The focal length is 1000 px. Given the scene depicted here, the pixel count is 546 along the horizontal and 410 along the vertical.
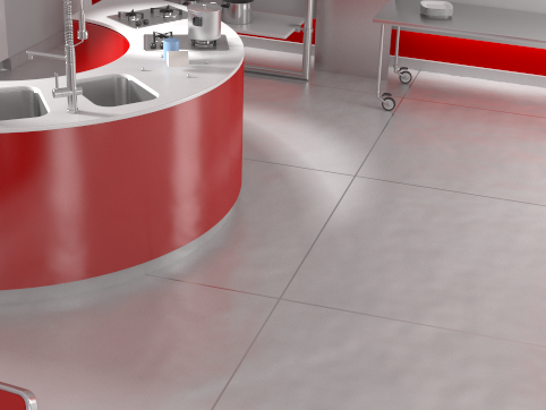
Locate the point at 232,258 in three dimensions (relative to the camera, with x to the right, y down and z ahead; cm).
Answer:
(-20, 27, 522)

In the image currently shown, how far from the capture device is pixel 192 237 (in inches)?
204

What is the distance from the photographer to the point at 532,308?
4.83 metres

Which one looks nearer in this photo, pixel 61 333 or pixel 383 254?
pixel 61 333

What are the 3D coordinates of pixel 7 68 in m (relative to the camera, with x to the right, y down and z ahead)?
(-1.97, -1.03, 7.71)

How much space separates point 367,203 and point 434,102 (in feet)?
6.02

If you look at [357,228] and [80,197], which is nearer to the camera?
[80,197]

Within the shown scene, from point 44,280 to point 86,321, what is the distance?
28cm

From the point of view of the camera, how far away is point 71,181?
15.1ft

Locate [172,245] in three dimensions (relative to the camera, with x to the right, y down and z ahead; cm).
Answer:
(-49, 19, 507)

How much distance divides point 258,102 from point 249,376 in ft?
10.7

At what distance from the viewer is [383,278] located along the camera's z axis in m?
5.07

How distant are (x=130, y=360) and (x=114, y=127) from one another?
1024mm

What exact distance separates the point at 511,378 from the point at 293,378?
94 cm

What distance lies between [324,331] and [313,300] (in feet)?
0.87

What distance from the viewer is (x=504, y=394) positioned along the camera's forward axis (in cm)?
422

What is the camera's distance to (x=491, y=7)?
728 centimetres

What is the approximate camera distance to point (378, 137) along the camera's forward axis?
6.72m

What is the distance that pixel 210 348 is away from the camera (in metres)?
4.51

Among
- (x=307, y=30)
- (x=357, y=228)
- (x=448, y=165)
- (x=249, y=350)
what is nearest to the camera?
(x=249, y=350)

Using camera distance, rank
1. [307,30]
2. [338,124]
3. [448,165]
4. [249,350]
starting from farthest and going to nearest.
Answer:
[307,30]
[338,124]
[448,165]
[249,350]

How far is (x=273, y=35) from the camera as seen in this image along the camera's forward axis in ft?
24.2

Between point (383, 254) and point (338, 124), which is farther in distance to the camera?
point (338, 124)
